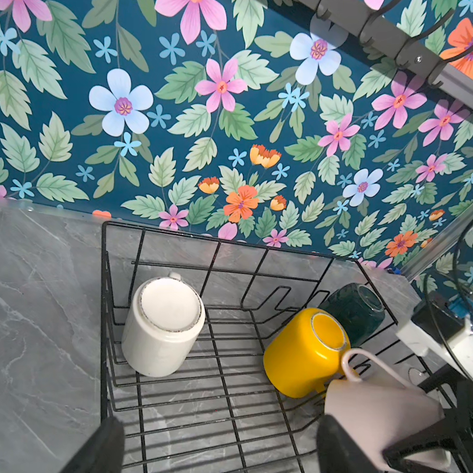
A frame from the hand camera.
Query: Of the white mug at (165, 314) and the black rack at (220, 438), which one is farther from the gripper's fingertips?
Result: The black rack
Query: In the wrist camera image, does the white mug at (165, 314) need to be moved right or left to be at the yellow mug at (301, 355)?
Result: Right
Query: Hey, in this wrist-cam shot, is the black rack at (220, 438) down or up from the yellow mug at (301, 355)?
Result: Down
